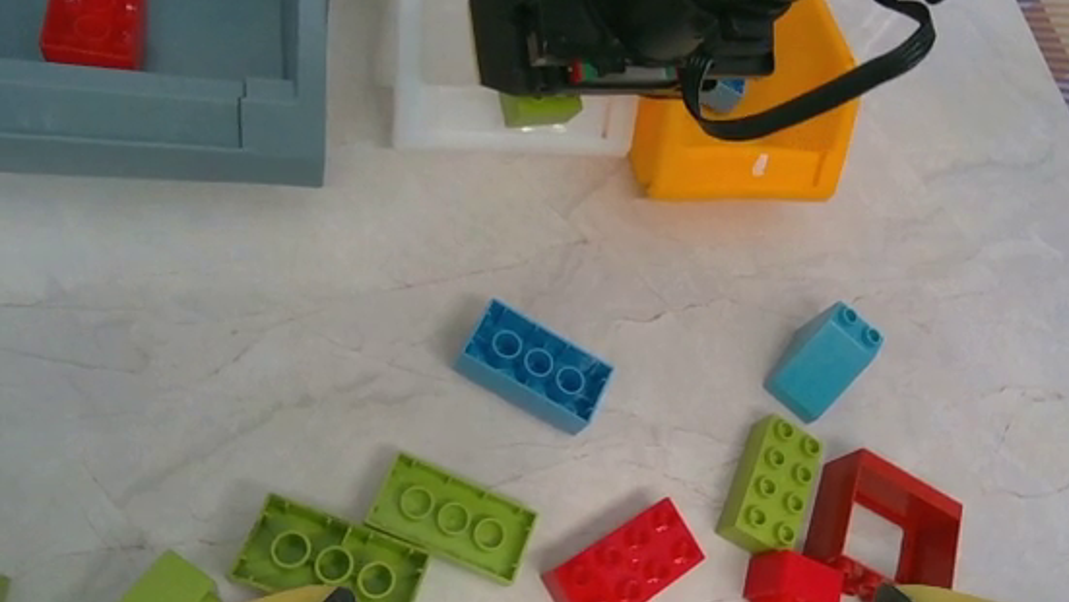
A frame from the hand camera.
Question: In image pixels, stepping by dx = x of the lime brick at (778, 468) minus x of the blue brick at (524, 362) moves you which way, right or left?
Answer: right

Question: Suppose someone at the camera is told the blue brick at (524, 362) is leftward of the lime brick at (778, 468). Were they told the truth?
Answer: yes

